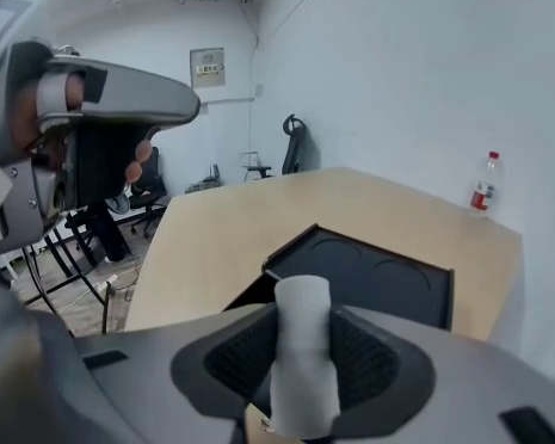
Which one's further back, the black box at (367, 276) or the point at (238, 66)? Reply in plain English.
That would be the point at (238, 66).
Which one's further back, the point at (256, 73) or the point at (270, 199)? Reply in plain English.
That would be the point at (256, 73).
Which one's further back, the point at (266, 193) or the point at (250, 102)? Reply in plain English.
That would be the point at (250, 102).
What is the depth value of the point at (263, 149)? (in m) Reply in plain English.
Roughly 2.46 metres.
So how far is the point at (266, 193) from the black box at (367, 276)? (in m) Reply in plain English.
That's roughly 0.59 metres.
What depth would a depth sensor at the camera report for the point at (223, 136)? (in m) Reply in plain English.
I'd say 2.52 metres.
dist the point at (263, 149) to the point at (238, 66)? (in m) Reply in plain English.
Best guess: 1.28 metres.
